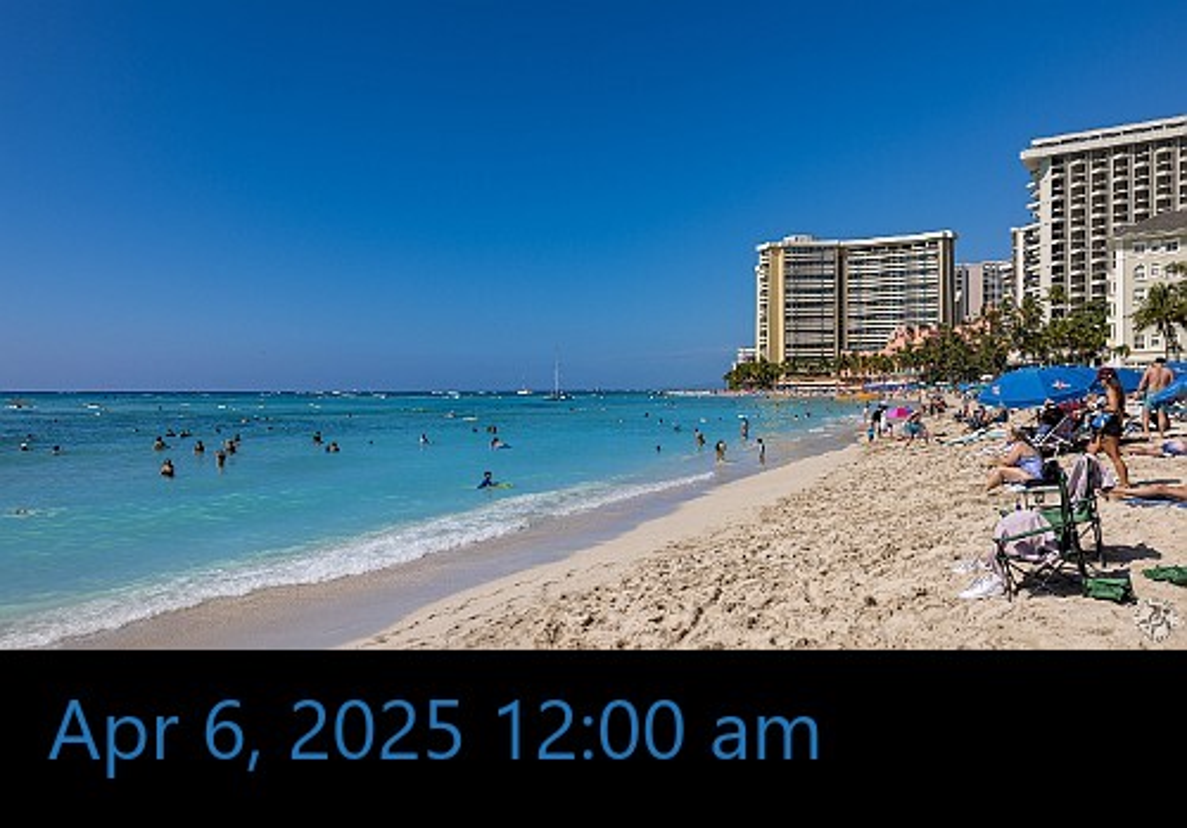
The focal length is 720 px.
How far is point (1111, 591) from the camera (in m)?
5.41
